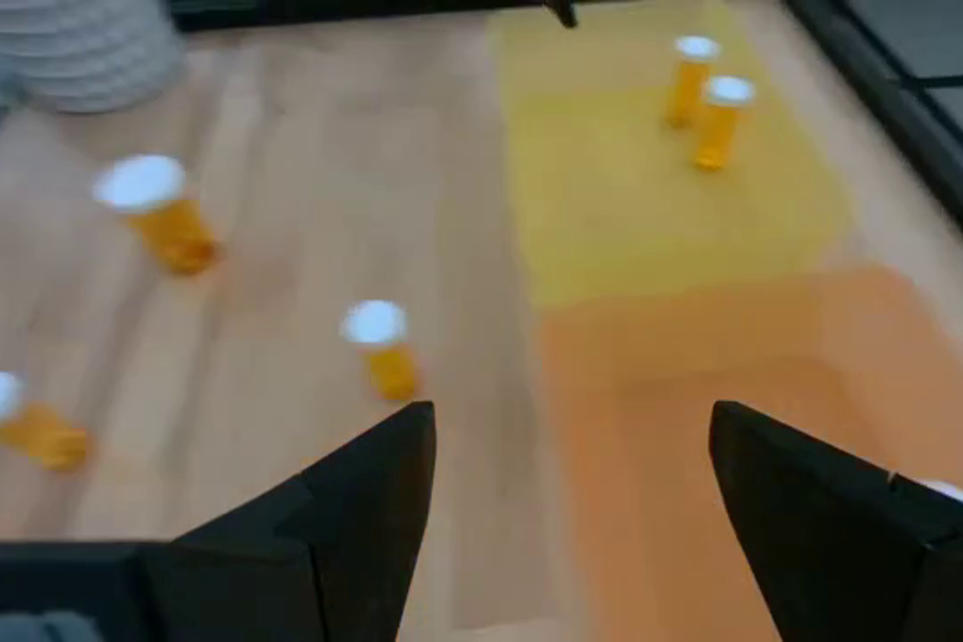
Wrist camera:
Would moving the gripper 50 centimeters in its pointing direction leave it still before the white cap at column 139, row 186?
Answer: no
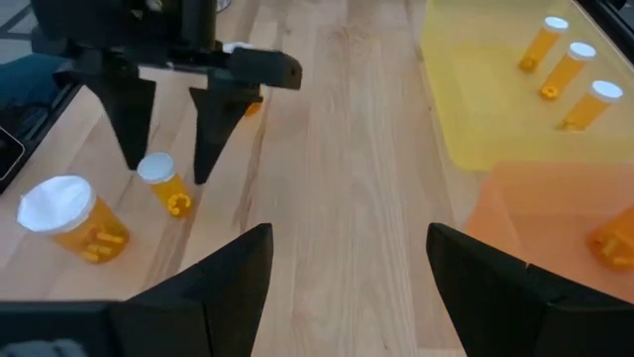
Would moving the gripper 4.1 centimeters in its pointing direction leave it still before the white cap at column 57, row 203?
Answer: yes
